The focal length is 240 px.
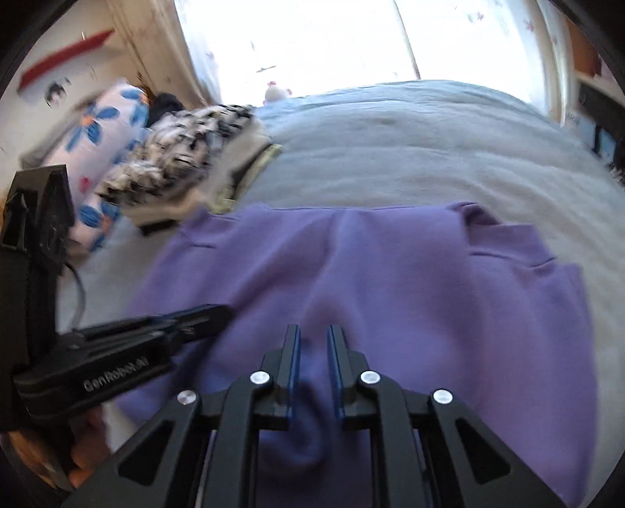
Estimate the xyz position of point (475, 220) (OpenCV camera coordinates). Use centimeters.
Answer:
(15.6, -4.7, 18.8)

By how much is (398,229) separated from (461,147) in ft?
0.989

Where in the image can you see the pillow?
[102, 129]

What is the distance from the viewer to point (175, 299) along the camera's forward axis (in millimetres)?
222

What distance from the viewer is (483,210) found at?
0.609ft

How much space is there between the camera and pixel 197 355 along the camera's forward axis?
15.3 centimetres

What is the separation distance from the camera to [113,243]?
47.9 cm

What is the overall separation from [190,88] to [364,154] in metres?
1.200

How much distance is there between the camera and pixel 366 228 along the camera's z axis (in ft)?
0.615

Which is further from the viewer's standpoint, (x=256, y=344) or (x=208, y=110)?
(x=208, y=110)

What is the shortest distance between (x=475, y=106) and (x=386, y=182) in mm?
490

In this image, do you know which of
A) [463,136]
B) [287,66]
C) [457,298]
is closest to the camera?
[457,298]

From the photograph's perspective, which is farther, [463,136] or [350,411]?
[463,136]

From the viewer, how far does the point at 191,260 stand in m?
0.260

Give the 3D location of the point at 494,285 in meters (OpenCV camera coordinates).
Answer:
(0.132, 0.011, 0.138)

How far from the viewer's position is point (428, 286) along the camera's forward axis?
0.136m

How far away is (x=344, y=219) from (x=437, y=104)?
56.8cm

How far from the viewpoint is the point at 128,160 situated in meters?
0.356
